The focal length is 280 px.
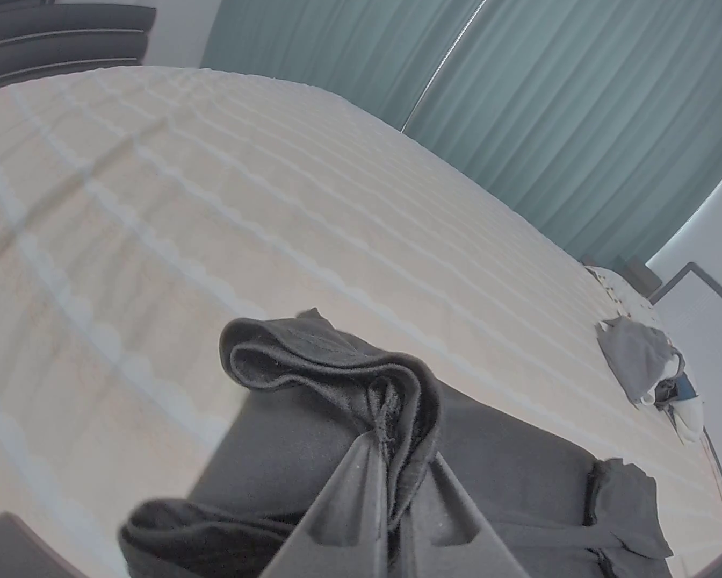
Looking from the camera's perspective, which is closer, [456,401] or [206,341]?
[206,341]

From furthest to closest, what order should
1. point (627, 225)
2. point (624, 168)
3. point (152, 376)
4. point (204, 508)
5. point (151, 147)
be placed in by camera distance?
point (627, 225) > point (624, 168) > point (151, 147) > point (152, 376) > point (204, 508)

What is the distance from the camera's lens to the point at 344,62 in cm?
132.6

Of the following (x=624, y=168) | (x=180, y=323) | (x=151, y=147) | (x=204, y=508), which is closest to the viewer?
(x=204, y=508)

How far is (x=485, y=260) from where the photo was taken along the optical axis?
45.6 centimetres

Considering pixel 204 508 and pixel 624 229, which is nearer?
pixel 204 508

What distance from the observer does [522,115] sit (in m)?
1.152

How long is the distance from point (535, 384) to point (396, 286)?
194 mm

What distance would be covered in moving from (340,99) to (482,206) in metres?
0.788

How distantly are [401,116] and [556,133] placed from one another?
85.0cm

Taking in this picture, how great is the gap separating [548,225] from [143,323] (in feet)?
5.816

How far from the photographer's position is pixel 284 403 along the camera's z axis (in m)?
0.138

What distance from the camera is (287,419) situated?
133 mm

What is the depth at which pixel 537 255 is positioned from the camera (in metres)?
0.715

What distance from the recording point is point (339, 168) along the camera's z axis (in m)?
0.438

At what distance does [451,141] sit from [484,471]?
158.0cm

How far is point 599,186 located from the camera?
1.149 meters

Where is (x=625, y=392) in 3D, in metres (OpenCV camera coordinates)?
(0.506, 0.201, 0.375)

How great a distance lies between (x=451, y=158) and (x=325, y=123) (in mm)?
1034

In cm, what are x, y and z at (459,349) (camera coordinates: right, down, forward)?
(9.4, 5.9, 25.4)

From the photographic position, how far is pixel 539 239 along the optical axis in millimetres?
943

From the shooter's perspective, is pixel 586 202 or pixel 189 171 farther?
pixel 586 202

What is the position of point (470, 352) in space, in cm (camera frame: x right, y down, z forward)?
(10.7, 6.3, 25.6)
